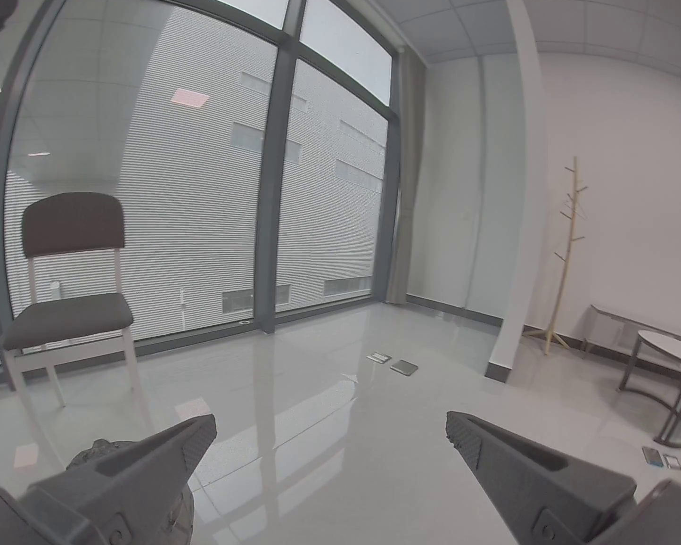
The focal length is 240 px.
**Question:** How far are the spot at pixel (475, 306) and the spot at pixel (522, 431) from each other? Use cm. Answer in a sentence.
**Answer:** The 3D distance between the spot at pixel (475, 306) and the spot at pixel (522, 431) comes to 177 centimetres.

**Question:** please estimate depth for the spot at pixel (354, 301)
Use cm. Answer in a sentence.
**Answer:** The spot at pixel (354, 301) has a depth from the camera of 243 centimetres.

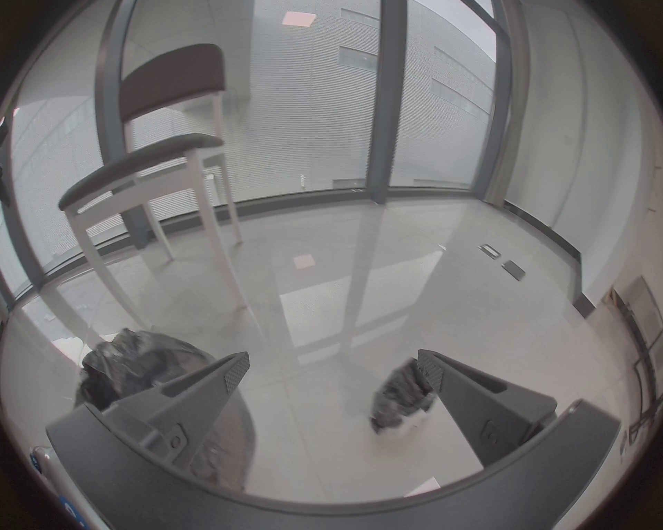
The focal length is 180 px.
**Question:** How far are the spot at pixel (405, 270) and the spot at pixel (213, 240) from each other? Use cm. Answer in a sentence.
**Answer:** The 3D distance between the spot at pixel (405, 270) and the spot at pixel (213, 240) comes to 62 centimetres.

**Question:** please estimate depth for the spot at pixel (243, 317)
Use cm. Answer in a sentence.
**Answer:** The spot at pixel (243, 317) has a depth from the camera of 46 centimetres.

